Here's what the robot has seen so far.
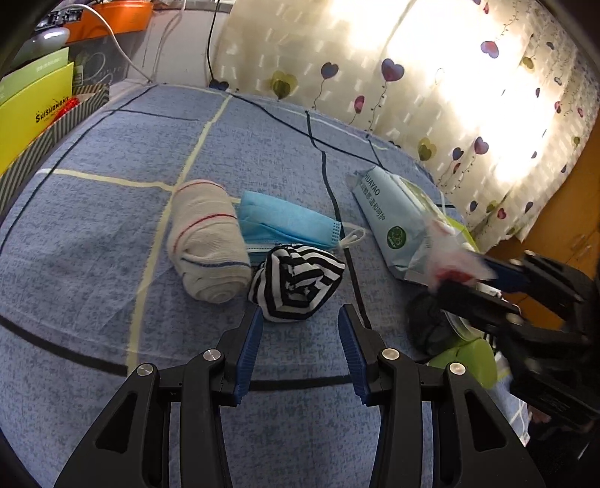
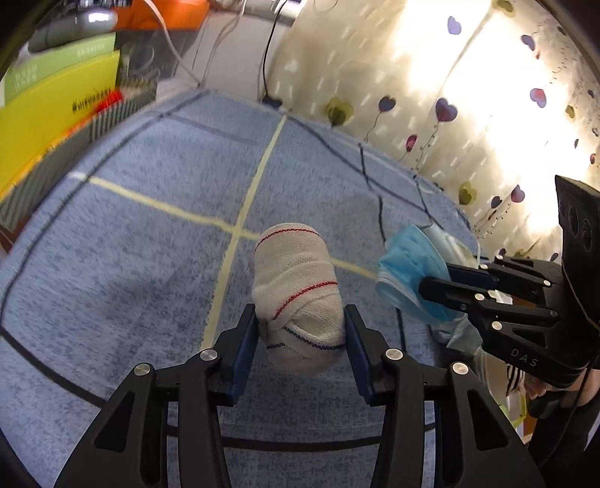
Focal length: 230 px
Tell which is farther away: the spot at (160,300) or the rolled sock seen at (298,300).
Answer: The spot at (160,300) is further.
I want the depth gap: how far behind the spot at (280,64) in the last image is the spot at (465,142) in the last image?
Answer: About 60 millimetres.
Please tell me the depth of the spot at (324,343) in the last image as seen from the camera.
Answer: 97 millimetres, roughly.
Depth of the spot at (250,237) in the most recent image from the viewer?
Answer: It's about 190 millimetres away.
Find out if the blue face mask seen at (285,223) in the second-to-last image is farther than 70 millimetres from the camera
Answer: yes
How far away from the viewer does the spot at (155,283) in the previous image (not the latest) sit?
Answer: Somewhere near 130 millimetres.
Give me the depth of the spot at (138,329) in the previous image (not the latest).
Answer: Roughly 108 millimetres from the viewpoint.
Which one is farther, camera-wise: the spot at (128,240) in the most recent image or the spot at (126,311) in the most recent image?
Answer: That would be the spot at (128,240) in the most recent image.
